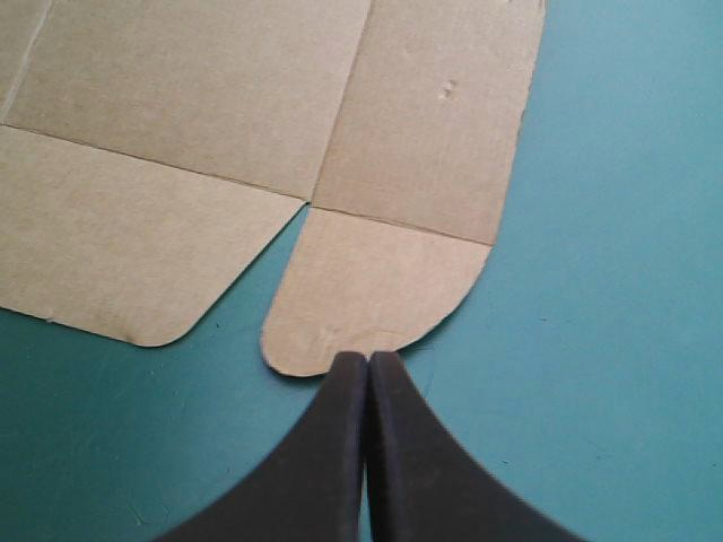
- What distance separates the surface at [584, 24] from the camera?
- I'd estimate 380 millimeters.
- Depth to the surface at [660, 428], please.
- The depth is 244 millimeters.
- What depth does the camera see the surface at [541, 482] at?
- It's roughly 230 millimeters from the lens.
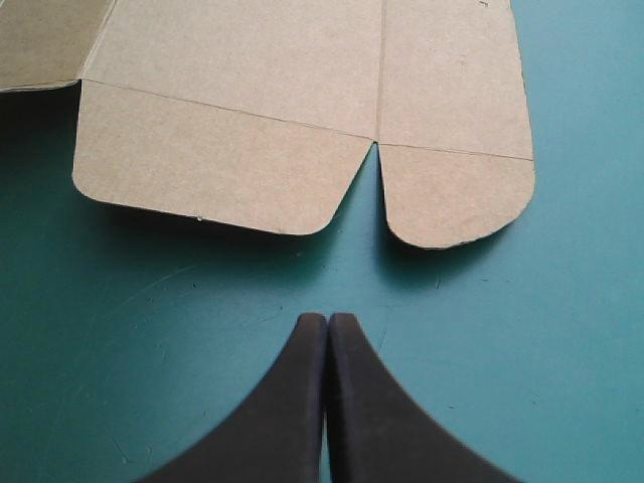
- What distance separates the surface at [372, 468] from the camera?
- I'd estimate 62 millimeters.
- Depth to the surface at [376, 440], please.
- The depth is 69 millimeters.
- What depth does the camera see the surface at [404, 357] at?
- It's roughly 244 millimeters from the lens.
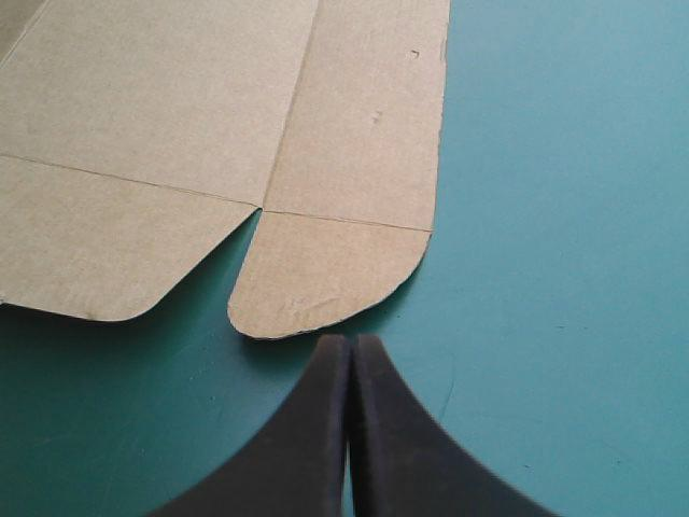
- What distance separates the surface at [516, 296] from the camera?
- I'd estimate 271 millimeters.
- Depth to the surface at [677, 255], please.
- The depth is 284 millimeters.
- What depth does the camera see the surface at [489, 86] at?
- It's roughly 355 millimeters from the lens.
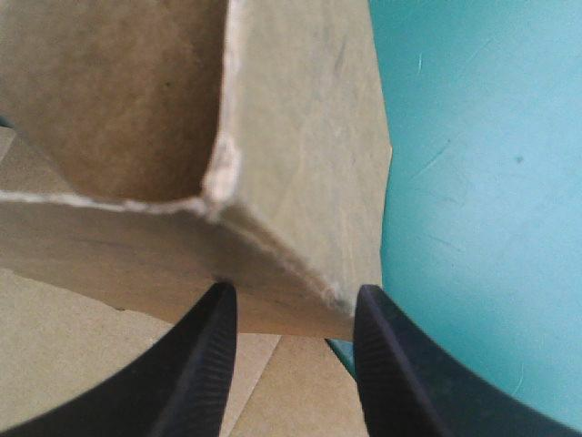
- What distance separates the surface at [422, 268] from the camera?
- I'd estimate 232 millimeters.
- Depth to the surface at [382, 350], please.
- The depth is 92 millimeters.
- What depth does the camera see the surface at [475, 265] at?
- It's roughly 224 millimeters from the lens.
